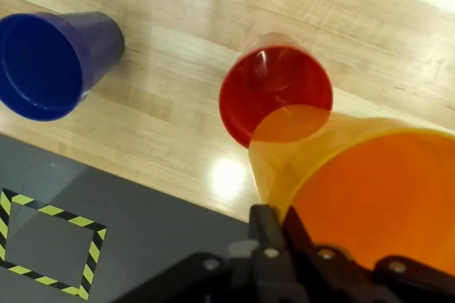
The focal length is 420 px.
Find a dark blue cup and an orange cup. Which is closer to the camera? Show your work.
Dark blue cup: at (62, 64), depth ≈ 43.8 cm
Orange cup: at (401, 202), depth ≈ 20.9 cm
Comparison: 20.9 < 43.8
Closer to the camera: orange cup
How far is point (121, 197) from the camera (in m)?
1.725
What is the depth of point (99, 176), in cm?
169.5
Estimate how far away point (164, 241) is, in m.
1.794
